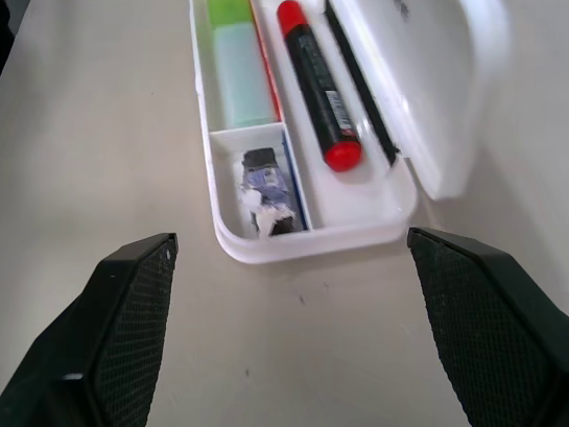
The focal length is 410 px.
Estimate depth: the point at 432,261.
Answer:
About 9.5 centimetres.
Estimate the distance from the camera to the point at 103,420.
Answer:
About 5.9 centimetres.
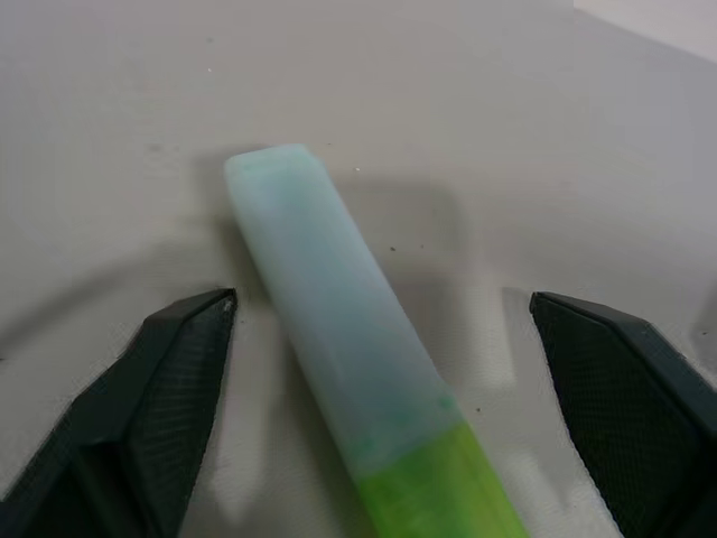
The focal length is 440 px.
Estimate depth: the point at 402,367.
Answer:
About 8.8 centimetres.
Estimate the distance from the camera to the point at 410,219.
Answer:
About 12.2 centimetres.
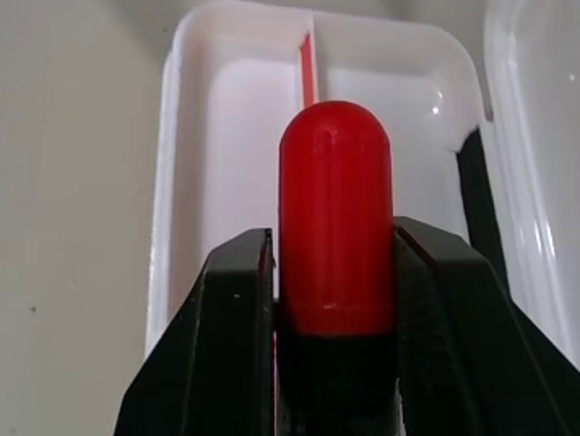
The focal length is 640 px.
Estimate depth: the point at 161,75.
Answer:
About 18.6 centimetres.
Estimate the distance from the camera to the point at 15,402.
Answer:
About 14.7 centimetres.
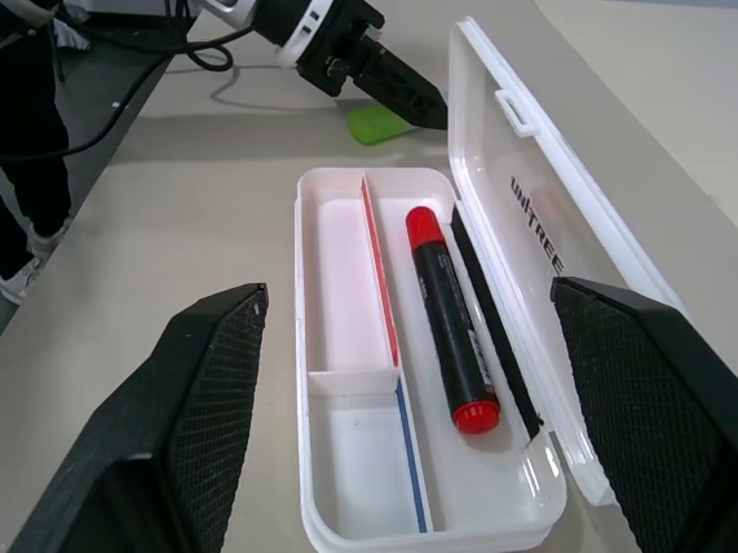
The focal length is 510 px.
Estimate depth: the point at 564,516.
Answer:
About 17.7 centimetres.
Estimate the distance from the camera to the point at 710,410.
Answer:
About 6.1 centimetres.
